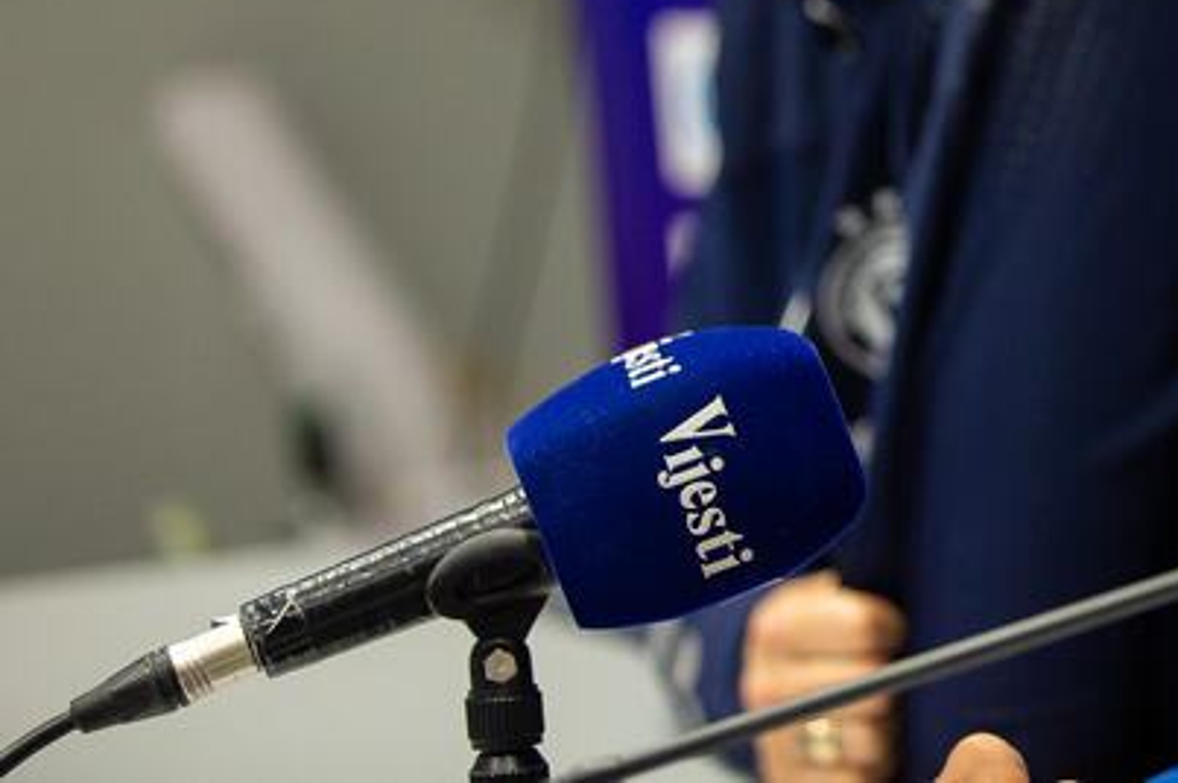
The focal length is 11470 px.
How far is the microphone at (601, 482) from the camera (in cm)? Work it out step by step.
Edge pixels: (69, 710), (856, 446)
Physical size across the line of sight ~ 20.5 cm
Size in pixels = sqrt((856 - 69)**2 + (710 - 446)**2) = 830 px
Distance = focal length * physical size / size in pixels = 11470 * 20.5 / 830 = 283.3 cm
